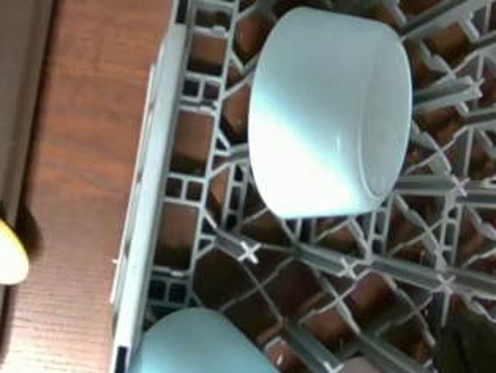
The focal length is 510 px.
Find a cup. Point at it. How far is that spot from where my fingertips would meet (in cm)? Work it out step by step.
Where the fingertips would meet: at (174, 356), depth: about 9.5 cm
Cup: at (329, 120), depth: about 23.5 cm
Ahead = object depth - fingertip depth = 23.5 - 9.5 = 14.0 cm
Right of the fingertips: about 7.1 cm
Down from the fingertips: about -5.7 cm
Straight-line distance = sqrt(ahead^2 + right^2 + down^2) = sqrt(14.0^2 + 7.1^2 + (-5.7)^2) = 16.7 cm
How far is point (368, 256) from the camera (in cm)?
34.0
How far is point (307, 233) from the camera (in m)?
0.341
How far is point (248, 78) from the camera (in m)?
0.337
